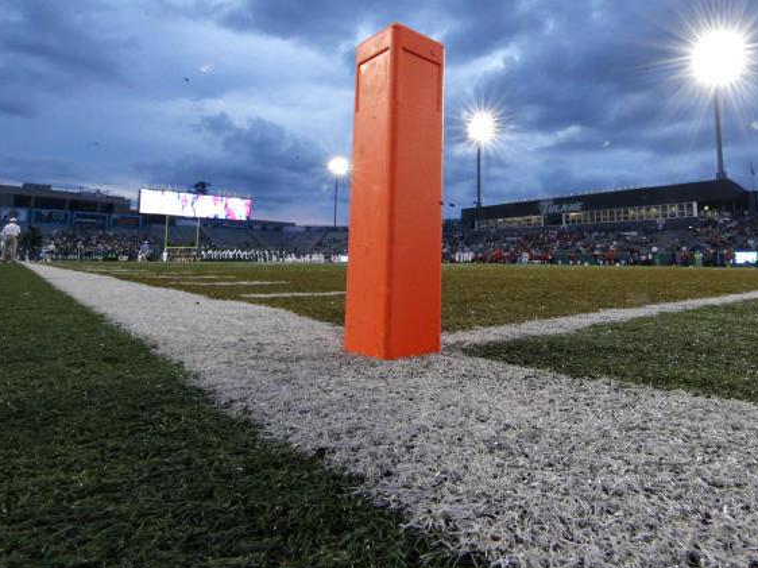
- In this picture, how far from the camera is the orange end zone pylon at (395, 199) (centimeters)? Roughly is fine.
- about 83 centimeters
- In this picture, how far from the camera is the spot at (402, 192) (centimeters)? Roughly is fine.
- about 84 centimeters
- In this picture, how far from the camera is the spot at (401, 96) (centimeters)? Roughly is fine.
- about 84 centimeters
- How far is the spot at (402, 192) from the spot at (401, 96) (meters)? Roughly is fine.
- about 0.13 meters
